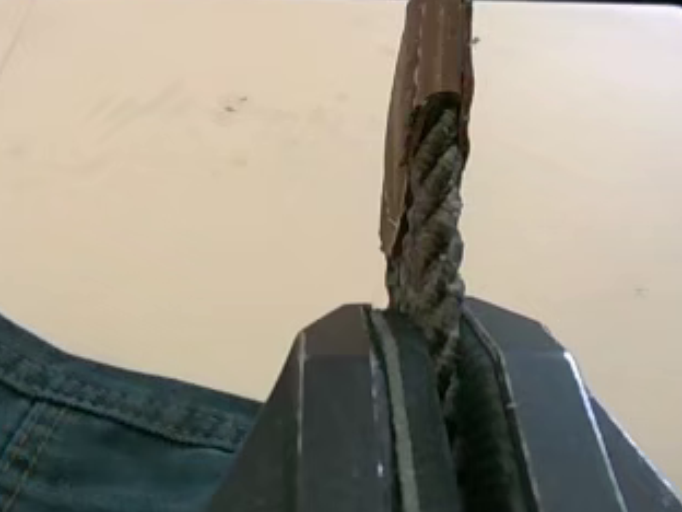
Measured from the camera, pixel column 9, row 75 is 46.5 cm away.
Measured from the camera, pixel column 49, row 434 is 25.6 cm away.
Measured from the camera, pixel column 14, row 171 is 39.3 cm away.
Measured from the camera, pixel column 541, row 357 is 7.3 cm away.
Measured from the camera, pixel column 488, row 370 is 7.2 cm away.
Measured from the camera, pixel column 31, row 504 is 23.6 cm away.
